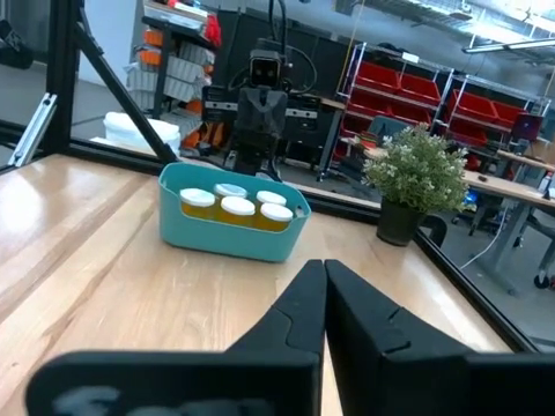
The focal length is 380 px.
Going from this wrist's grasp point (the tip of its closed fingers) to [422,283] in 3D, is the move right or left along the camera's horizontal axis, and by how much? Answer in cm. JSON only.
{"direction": "right", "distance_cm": 21.2}

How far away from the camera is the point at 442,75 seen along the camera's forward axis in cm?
440.9

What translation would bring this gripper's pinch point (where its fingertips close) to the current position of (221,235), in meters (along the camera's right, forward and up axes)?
(-0.084, 0.369, -0.016)

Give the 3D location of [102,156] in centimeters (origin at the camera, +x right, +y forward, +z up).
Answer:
(-33.3, 71.7, 9.8)

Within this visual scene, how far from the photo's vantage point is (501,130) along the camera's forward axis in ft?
13.336

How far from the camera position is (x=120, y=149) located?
75.7 cm

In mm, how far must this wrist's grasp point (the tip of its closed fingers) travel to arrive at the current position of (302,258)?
448

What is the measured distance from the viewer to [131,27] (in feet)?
14.383

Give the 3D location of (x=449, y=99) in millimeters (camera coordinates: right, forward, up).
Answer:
(2044, 4406, 1286)

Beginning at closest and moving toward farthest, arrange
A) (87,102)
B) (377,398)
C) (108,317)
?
(377,398), (108,317), (87,102)

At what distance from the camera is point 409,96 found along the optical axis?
411.5 cm

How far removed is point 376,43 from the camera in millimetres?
4606

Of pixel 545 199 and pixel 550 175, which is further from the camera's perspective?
pixel 550 175

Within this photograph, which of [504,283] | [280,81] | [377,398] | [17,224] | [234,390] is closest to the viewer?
[234,390]

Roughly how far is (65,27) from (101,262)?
45.4cm

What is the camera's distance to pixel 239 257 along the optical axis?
50.1 centimetres

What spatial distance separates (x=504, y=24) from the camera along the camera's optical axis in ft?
14.458

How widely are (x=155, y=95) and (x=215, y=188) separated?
2292mm

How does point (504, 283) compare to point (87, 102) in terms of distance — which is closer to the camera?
point (504, 283)

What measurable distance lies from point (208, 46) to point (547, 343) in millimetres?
2948

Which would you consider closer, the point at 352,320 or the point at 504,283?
the point at 352,320

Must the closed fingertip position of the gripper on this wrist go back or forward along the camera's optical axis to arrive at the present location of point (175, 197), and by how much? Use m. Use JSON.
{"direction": "forward", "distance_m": 0.343}

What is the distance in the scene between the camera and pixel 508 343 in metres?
0.461

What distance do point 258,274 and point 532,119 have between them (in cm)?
421.0

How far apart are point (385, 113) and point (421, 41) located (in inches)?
52.07

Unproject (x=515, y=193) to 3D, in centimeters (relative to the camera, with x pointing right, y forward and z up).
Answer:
(160.9, 248.9, 9.8)

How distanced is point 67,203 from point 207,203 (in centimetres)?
21.2
